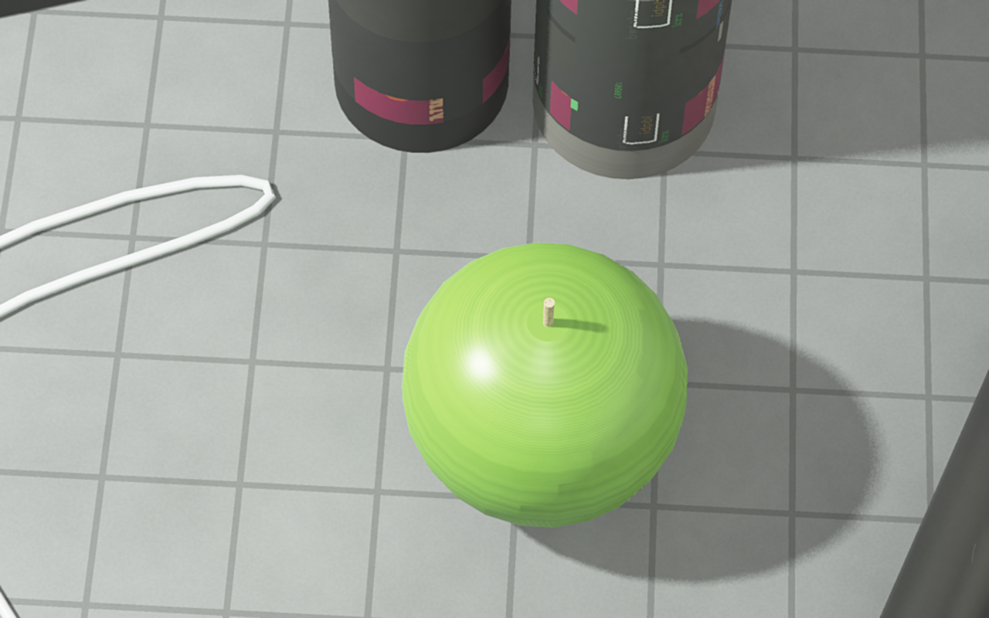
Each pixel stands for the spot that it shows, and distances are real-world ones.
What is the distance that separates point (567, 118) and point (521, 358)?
10.5cm

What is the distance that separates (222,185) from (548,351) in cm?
13.6

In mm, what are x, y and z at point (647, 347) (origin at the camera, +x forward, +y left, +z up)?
(719, -37, -9)

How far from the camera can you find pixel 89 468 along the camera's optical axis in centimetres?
76.6

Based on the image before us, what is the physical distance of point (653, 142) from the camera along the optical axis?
2.602 feet

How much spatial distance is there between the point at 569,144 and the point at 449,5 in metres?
0.069

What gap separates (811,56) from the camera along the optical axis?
2.718 feet

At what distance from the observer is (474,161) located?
2.661ft

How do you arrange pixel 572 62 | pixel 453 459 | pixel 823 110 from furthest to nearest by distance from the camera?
pixel 823 110 > pixel 572 62 > pixel 453 459

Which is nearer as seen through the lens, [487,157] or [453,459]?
[453,459]

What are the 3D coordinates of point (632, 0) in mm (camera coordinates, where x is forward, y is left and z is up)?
(733, -34, 76)

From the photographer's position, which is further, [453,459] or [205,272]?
[205,272]

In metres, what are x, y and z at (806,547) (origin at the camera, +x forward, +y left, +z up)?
(0.758, -0.080, -0.061)

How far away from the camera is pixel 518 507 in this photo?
0.723 metres

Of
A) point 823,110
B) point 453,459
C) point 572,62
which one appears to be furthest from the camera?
point 823,110

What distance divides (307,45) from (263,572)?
16.0 cm

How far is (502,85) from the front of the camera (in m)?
0.809

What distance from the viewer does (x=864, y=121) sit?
818 millimetres

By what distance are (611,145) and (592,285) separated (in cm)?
8.3

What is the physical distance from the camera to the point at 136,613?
0.747 meters

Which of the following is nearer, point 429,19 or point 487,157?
point 429,19

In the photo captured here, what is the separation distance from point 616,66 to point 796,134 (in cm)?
7.8

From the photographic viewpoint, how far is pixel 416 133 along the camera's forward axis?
0.803m
